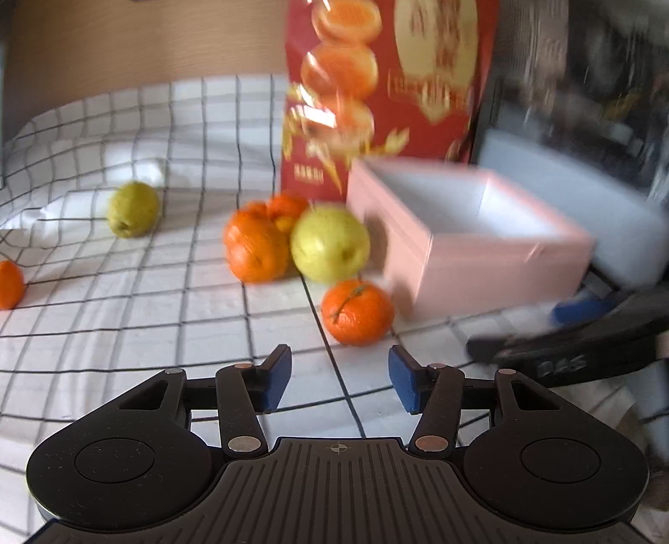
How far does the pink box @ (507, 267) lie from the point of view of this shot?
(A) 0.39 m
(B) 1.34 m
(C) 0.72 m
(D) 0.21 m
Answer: (D) 0.21 m
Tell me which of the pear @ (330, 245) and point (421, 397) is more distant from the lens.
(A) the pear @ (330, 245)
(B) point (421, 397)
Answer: (A) the pear @ (330, 245)
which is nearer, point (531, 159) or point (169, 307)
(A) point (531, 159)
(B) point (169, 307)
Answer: (B) point (169, 307)
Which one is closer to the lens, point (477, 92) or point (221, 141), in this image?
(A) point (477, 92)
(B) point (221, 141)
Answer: (A) point (477, 92)
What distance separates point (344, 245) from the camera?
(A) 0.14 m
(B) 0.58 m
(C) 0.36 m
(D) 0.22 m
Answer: (D) 0.22 m
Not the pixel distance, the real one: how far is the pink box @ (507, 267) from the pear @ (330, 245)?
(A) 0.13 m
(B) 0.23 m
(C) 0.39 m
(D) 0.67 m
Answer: (A) 0.13 m
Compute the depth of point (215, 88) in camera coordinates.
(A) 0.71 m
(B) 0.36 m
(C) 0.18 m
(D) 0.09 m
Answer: (B) 0.36 m
